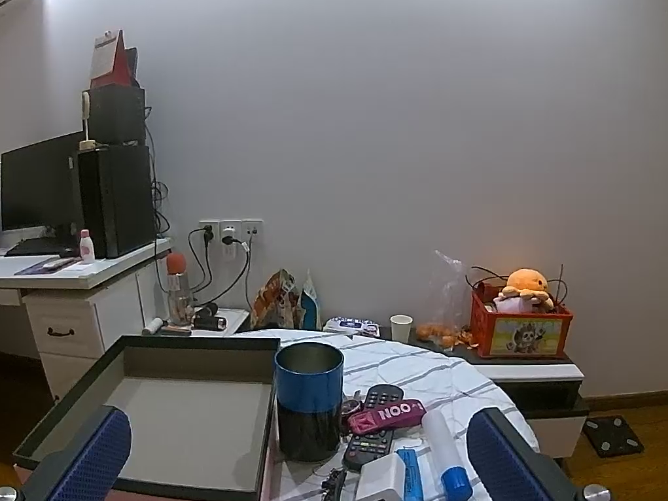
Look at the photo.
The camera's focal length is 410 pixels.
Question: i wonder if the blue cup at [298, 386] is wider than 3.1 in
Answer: No.

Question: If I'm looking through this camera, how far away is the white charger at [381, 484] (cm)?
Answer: Roughly 31.1 cm.

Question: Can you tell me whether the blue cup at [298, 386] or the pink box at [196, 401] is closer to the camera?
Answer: The blue cup.

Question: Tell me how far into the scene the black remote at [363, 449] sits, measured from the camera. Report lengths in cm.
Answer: Roughly 38.5 cm.

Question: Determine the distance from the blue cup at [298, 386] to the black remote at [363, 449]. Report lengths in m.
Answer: Roughly 0.103 m.

